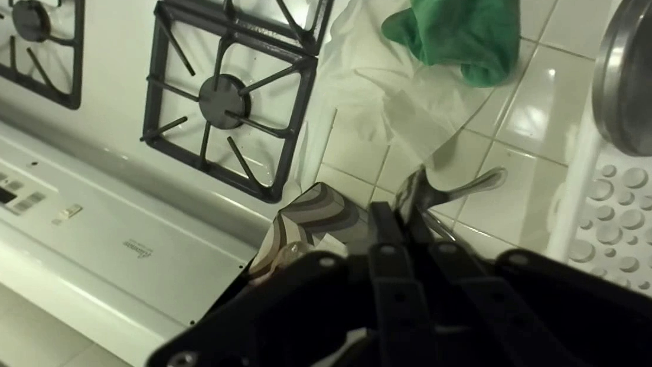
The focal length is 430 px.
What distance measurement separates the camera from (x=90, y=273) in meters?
0.479

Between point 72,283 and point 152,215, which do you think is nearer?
point 72,283

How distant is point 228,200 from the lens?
2.230 ft

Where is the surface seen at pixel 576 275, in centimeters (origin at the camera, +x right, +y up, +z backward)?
(6.5, -2.4, -11.4)

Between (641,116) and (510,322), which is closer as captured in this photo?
(510,322)

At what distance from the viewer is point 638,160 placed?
18.13 inches

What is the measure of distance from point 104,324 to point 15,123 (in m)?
0.600

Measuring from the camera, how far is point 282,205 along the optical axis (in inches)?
25.41

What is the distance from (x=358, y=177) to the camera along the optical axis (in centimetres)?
58.2

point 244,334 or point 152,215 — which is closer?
point 244,334

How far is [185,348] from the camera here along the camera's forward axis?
0.291 feet

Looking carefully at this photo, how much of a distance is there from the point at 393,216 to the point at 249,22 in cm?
50.2

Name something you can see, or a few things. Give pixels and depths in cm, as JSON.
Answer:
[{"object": "crumpled pale sheet", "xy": [404, 91], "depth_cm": 52.4}]

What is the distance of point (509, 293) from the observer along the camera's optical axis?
0.100 meters

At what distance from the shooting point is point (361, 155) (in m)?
0.573

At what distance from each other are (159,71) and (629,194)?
0.646 m

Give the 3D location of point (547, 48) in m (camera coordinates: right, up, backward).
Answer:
(0.238, 0.145, -0.470)

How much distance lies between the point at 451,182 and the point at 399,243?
0.433 m
